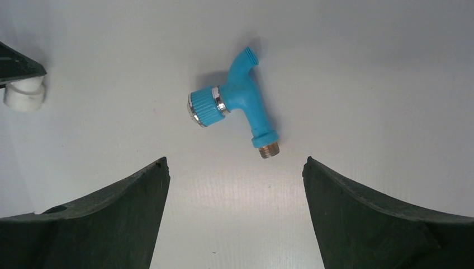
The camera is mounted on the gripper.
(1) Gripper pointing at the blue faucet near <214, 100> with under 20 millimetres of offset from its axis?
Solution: no
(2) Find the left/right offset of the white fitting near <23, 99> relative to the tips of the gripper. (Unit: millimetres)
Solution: left 278
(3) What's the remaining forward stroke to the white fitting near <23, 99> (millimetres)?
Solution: 150
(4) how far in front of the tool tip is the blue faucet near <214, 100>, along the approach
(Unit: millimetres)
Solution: 94
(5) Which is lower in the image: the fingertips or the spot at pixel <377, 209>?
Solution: the spot at pixel <377, 209>
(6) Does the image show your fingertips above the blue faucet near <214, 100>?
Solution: no
